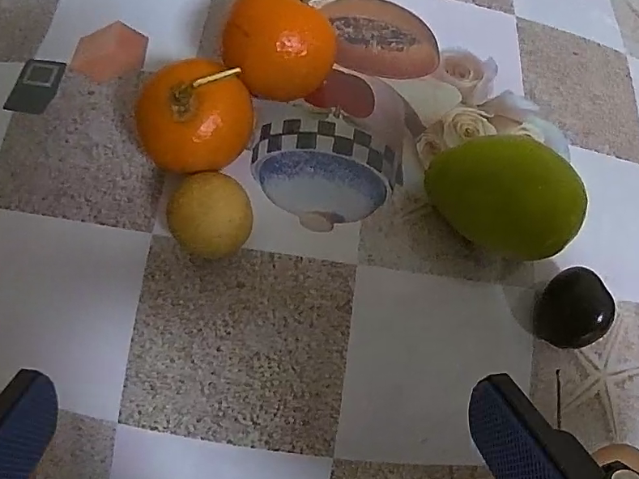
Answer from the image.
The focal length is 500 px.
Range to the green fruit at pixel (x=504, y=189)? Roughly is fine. About 5 inches
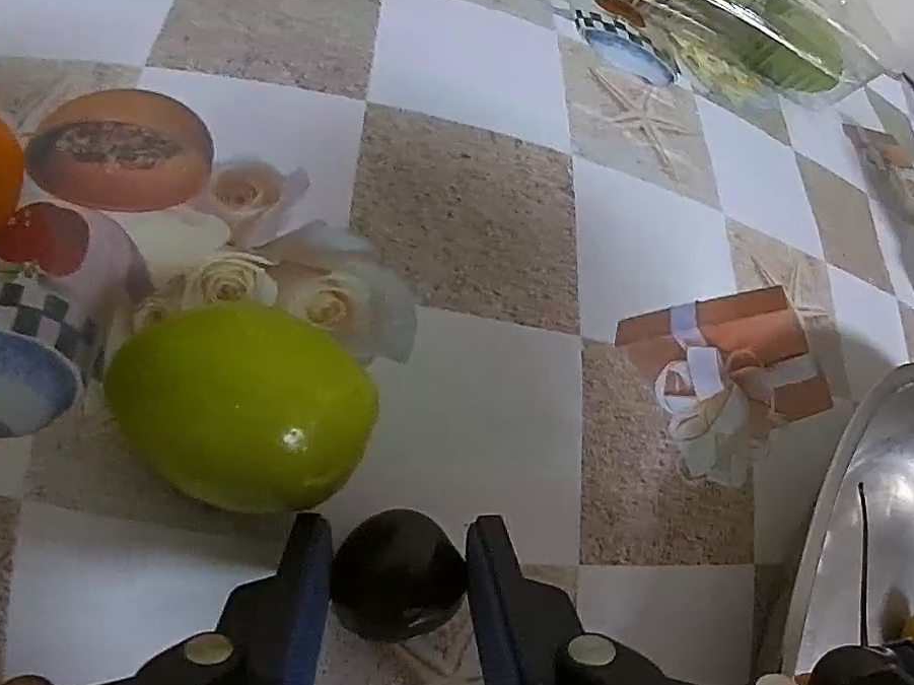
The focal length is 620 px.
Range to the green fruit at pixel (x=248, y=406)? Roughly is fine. About 4 inches
